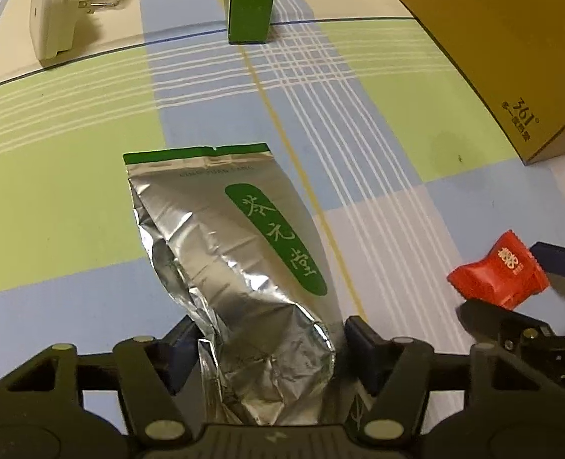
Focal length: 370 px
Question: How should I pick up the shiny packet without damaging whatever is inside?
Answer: Grip it gently by its sides and avoid squeezing hard, since the foil looks thin and crinkles easily.

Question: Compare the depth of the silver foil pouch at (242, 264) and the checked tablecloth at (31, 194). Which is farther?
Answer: the checked tablecloth

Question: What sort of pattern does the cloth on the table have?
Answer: It has blocks of green, blue and pale colour crossed by thin white lines and a yellow stripe.

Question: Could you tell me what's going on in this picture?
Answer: A black gripper is reaching toward a crinkled silver packet lying on a patterned cloth. A small red item sits off to the right, a brown box fills the upper right corner, and parts of a whitish object and a green one show at the top edge.

